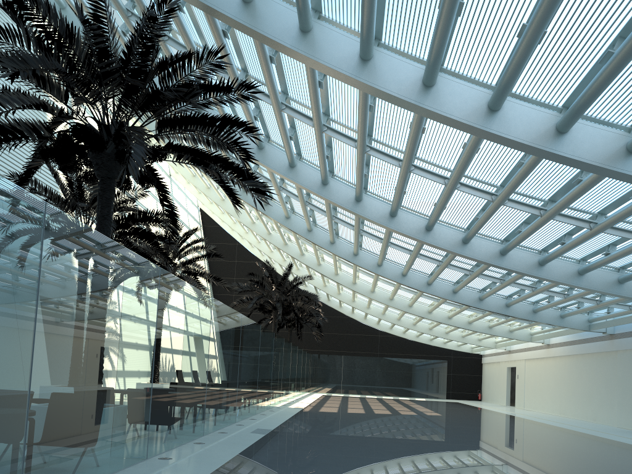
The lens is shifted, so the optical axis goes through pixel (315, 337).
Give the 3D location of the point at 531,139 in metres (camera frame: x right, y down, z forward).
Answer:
(2.92, -2.68, 7.28)

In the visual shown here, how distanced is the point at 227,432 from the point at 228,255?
29708 millimetres

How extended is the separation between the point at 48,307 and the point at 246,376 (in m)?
9.42

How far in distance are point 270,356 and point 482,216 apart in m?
9.01

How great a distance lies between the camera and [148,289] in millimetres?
7080

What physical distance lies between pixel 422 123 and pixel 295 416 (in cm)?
1000

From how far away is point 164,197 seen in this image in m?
10.0

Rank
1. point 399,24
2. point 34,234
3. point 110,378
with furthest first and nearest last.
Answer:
point 399,24 > point 110,378 > point 34,234

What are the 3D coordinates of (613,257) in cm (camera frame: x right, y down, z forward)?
(628, -168, 1136)

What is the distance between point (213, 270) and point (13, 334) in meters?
35.6

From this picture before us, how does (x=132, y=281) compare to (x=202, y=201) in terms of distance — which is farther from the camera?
(x=202, y=201)

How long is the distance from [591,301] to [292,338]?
24.5 m

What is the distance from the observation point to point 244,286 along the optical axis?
26077 millimetres

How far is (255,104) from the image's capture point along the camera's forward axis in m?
12.3

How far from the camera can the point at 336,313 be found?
1511 inches

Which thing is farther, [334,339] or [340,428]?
[334,339]

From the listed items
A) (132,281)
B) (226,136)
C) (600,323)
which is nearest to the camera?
(132,281)

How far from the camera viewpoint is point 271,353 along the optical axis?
725 inches

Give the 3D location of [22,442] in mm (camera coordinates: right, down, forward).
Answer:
(-2446, 876, 4486)

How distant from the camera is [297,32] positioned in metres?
7.60

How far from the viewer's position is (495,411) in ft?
83.8

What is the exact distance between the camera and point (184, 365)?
879cm

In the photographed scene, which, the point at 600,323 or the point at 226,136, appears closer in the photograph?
the point at 226,136
